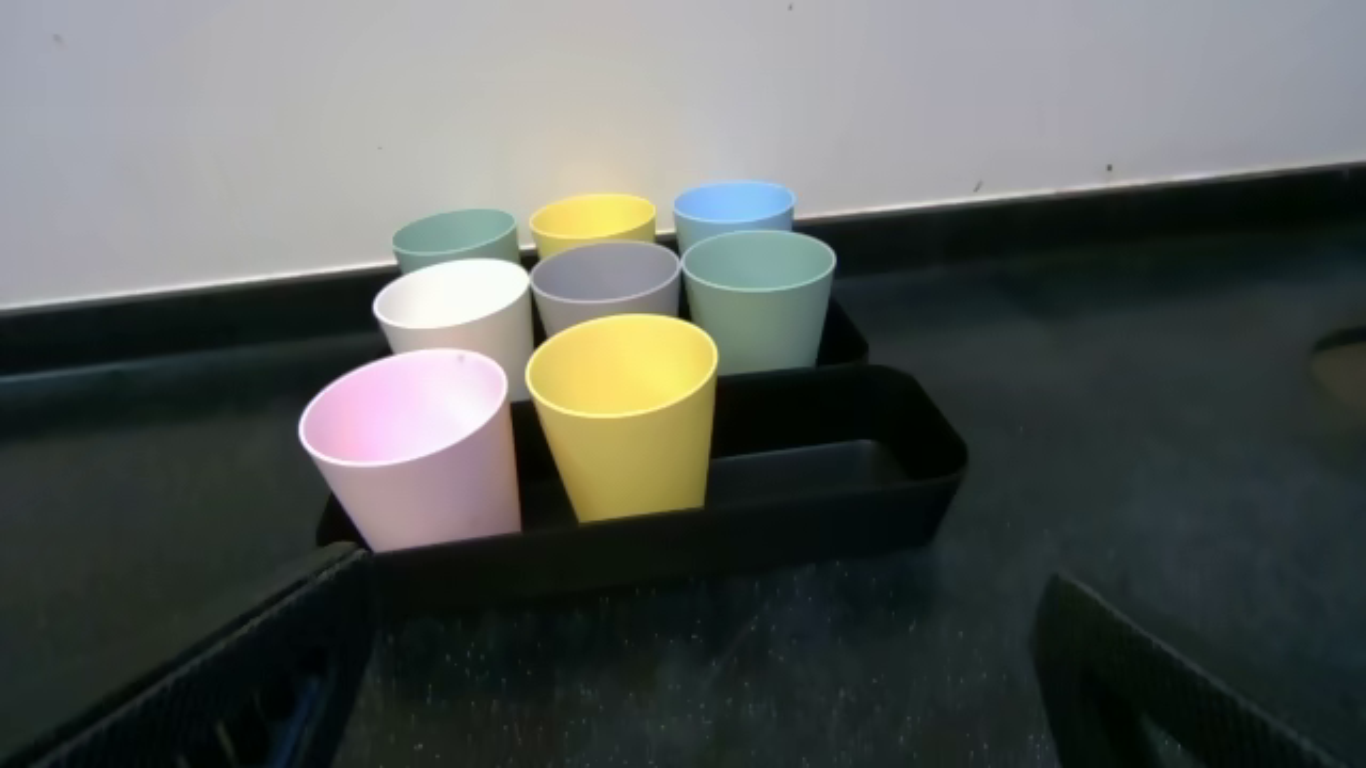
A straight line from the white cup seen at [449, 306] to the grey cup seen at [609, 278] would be 0.088 m long.
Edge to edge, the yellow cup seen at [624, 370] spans 0.066 m.
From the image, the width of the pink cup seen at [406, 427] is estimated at 0.067 m.
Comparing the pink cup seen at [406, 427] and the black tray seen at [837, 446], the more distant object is the black tray.
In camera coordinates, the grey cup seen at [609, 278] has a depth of 0.383 m.
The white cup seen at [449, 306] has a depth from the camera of 0.376 m.
